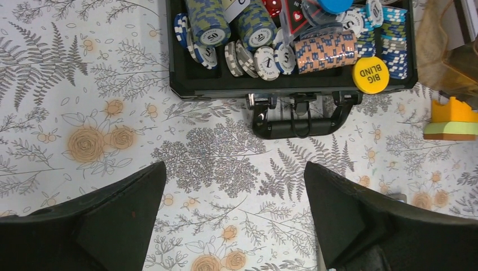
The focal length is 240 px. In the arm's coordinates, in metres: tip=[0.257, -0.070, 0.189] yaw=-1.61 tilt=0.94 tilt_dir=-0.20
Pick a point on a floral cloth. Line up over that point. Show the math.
Floral cloth: pixel (97, 121)
Spot straight below the gripper: (209, 158)
Gap right in the image ≈ -0.138 m
Gap up in the image ≈ 0.047 m
Image right, in the arm's axes = (cos(yaw), sin(yaw)) = (cos(-1.61), sin(-1.61)) = (-0.039, -0.999)
Image up, in the arm's axes = (-sin(yaw), cos(yaw)) = (0.999, -0.039)
Move = gap right × image right + gap up × image up = -0.138 × (-0.039, -0.999) + 0.047 × (0.999, -0.039) = (0.052, 0.136) m
New position = tip + move = (0.257, -0.070) + (0.052, 0.136) = (0.309, 0.066) m
Distance to move = √(0.052² + 0.136²) = 0.146 m
Lined up already (within 0.02 m)? 0.146 ≥ 0.02, so no
